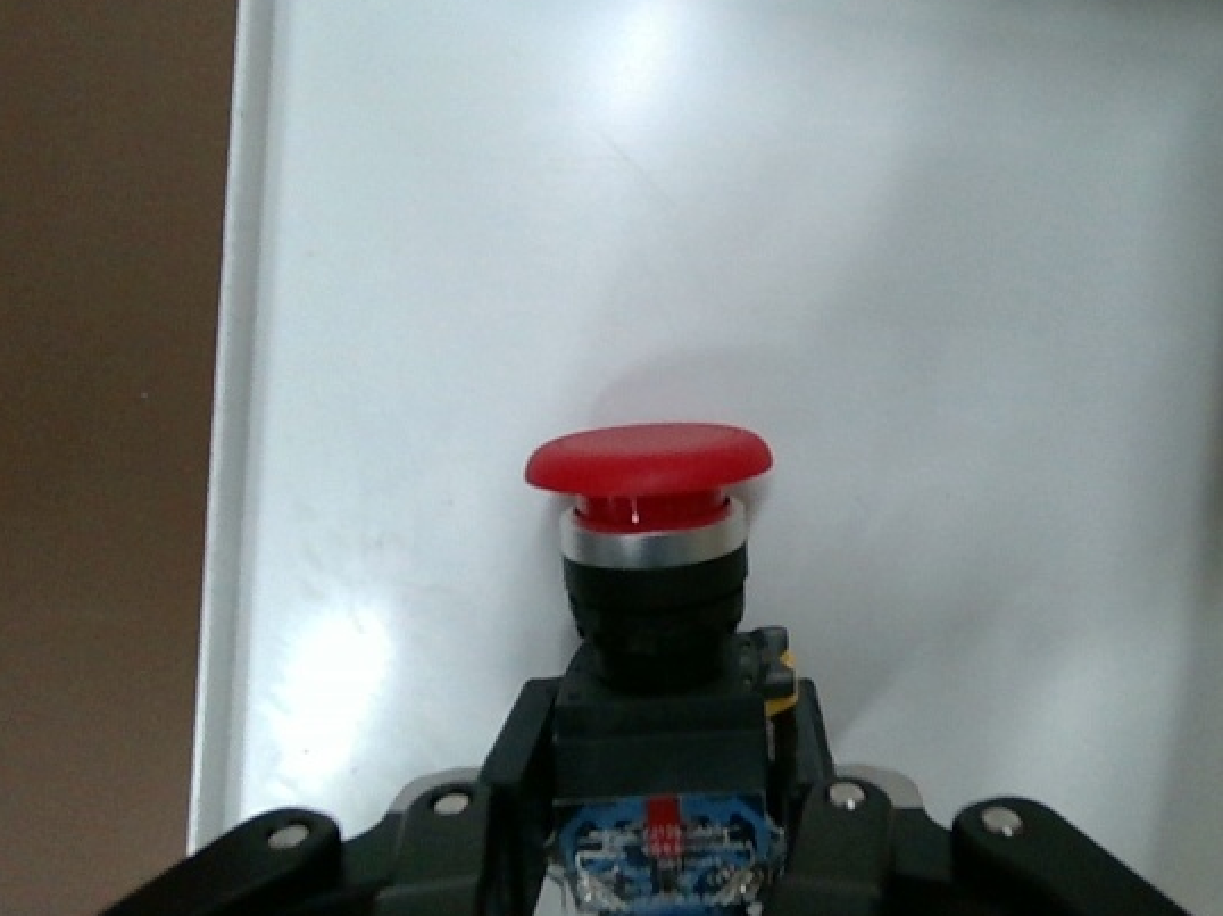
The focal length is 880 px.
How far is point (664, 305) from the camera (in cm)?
15.9
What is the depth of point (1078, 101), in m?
0.16
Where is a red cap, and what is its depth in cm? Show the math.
Location: (635, 476)
Edge pixels: (526, 477), (755, 477)
Apparent size = 755 − 526 = 229 px
Physical size ≈ 3.6 cm
Depth = focal length × physical size ÷ apparent size = 880 × 3.6 ÷ 229 = 13.8 cm
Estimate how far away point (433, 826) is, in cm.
11.1
